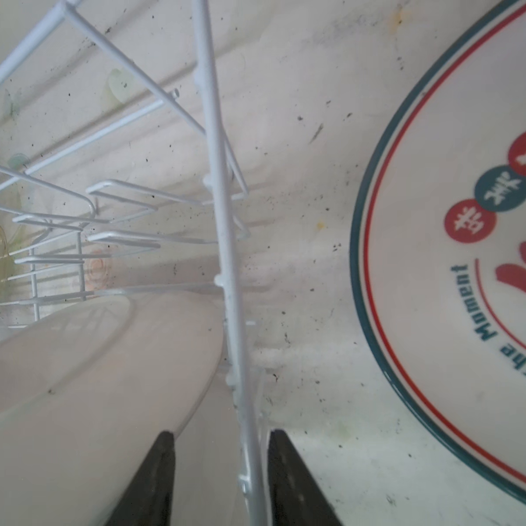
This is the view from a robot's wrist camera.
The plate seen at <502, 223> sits 147 millimeters from the gripper's fingertips.
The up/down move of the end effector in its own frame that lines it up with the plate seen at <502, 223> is 50 millimeters up.
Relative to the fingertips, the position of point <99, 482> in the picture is lower.
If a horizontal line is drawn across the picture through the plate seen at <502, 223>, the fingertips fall below it.
